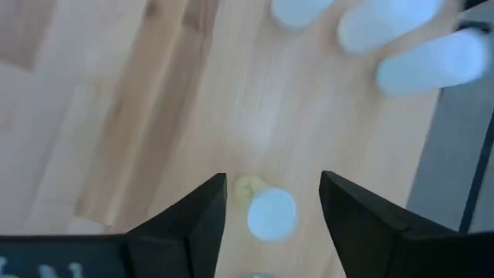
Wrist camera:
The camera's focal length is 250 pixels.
(1) If rows were numbered upward starting from the bottom edge, which of the small bottle at (381, 19) or the white bottle cap at (272, 215) would be in a higher-numbered row?
Options: the small bottle | the white bottle cap
Solution: the small bottle
(2) Which side should I shove the small bottle at (381, 19) from, right or left, so it slides out of the frame across the closer side edge?
Options: right | left
Solution: left
(3) Tap the small bottle at (381, 19) on its side farthest from the white bottle cap at (272, 215). Does it scoot right or left as the camera sees it?
Options: right | left
Solution: left
